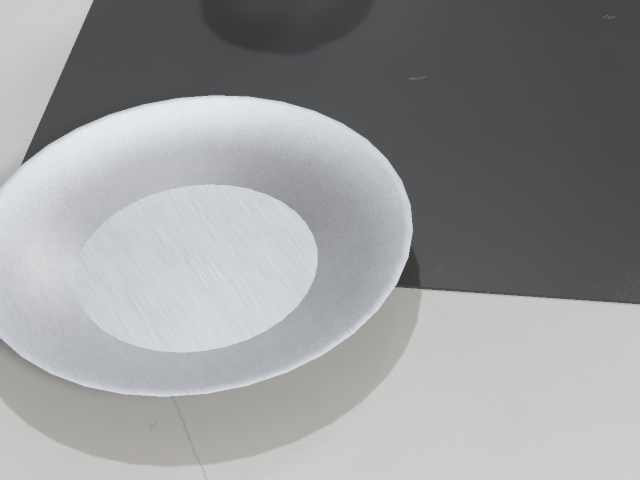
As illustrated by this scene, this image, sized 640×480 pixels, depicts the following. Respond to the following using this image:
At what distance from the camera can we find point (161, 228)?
2.211ft

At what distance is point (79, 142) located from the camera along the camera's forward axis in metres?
0.691

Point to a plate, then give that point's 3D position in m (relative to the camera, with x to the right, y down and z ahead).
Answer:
(197, 245), at (-0.041, 0.002, 0.666)

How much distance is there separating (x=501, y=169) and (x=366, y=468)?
0.143m

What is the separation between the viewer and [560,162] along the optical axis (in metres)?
0.690

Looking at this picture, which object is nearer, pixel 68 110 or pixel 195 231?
pixel 195 231

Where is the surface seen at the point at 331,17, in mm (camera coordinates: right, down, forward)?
(4, -86, 764)

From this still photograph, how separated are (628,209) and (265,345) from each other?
0.455 feet

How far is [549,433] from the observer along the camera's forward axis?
599mm

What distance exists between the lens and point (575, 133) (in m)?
0.701

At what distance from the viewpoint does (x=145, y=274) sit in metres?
0.658

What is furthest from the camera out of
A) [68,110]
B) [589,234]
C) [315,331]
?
[68,110]

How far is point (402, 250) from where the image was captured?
636 millimetres

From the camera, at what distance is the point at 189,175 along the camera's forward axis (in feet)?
2.266

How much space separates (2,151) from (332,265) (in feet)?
0.476

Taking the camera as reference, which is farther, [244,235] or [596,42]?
[596,42]

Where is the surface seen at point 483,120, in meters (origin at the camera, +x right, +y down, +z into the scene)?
(0.059, -0.043, 0.710)

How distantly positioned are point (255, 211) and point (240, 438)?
0.327 feet
